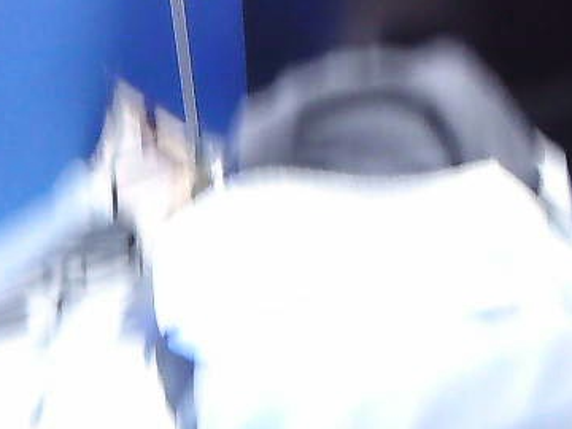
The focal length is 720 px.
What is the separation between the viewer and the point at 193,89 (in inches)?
41.44

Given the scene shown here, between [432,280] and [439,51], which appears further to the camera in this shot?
[439,51]

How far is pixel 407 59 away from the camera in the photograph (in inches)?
25.00

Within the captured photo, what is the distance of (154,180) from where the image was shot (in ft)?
2.794

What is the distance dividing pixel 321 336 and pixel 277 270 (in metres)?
0.044

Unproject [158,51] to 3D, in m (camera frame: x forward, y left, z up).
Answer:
(0.972, 0.173, 0.220)

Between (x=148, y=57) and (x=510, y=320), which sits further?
(x=148, y=57)

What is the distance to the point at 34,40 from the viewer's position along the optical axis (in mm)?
813

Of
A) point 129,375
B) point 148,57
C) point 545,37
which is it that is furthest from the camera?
point 148,57

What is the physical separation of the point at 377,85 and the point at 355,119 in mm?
25

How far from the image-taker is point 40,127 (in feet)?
2.814

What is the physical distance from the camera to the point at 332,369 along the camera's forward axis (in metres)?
0.395

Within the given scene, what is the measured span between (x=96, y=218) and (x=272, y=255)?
1.672 feet

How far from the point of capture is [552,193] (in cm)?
47.6

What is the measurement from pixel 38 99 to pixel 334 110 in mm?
513

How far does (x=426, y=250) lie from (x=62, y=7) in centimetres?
61.1

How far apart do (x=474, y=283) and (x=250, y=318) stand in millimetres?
127

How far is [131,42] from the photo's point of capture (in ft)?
3.045

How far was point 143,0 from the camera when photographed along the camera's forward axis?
92.4 centimetres

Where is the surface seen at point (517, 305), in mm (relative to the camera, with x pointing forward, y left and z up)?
(394, -125, -49)

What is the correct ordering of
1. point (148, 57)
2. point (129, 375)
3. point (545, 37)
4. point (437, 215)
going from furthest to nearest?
1. point (148, 57)
2. point (129, 375)
3. point (545, 37)
4. point (437, 215)

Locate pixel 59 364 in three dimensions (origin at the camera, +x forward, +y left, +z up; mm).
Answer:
(729, 230, -152)

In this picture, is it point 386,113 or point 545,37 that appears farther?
point 545,37
